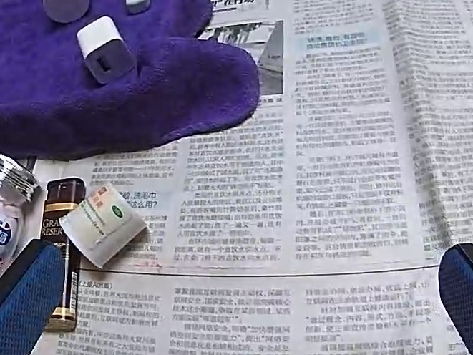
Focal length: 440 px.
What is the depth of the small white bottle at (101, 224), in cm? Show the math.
Actual size ~ 2.8 cm
Edge pixels: (81, 202), (124, 249)
Apparent size = sqrt((124 - 81)**2 + (249 - 202)**2) = 64 px
Distance from the camera = focal length * actual size / apparent size = 440 * 2.8 / 64 = 19.2 cm
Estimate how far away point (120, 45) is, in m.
0.25
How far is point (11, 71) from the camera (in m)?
0.30
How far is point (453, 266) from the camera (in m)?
0.10
